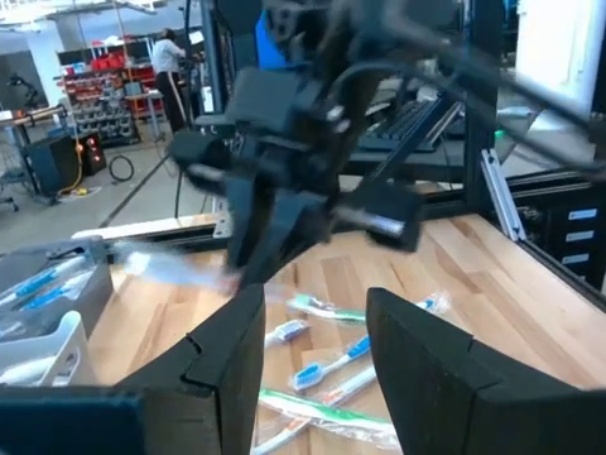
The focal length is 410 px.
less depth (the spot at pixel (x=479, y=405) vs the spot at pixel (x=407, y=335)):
The spot at pixel (x=479, y=405)
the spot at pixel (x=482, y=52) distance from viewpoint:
60.2 cm
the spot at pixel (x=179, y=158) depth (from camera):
29.5 cm
